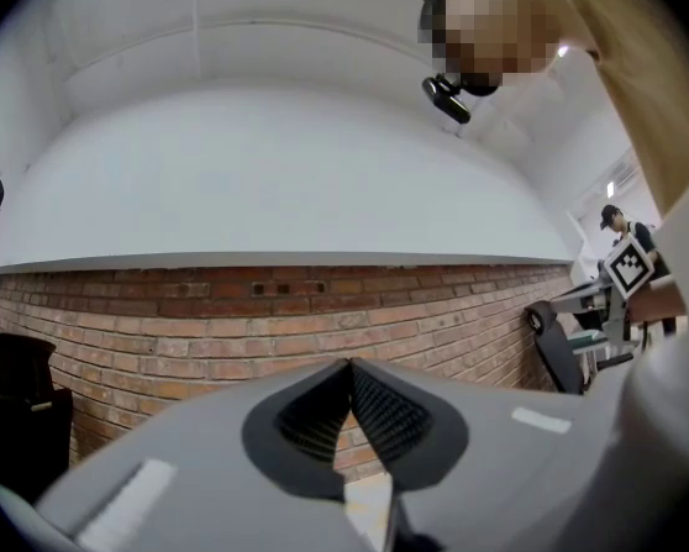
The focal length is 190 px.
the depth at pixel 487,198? about 37.1 in
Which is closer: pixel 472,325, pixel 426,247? pixel 426,247
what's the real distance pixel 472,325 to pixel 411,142 about 41.4 in
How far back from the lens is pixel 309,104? about 33.1 in
